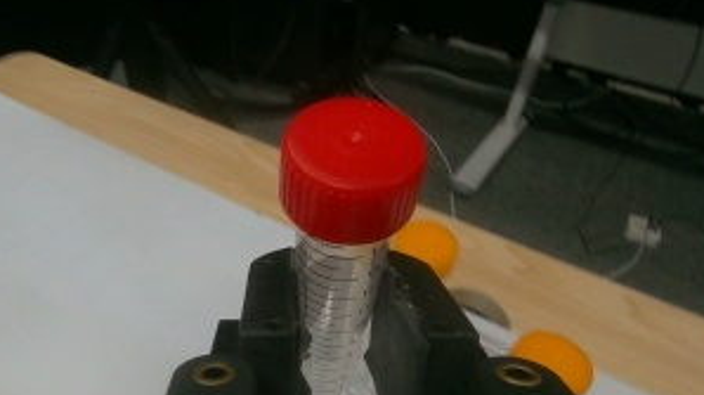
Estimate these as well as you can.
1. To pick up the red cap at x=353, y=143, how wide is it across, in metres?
0.018 metres
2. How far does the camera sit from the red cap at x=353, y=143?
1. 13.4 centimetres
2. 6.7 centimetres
2
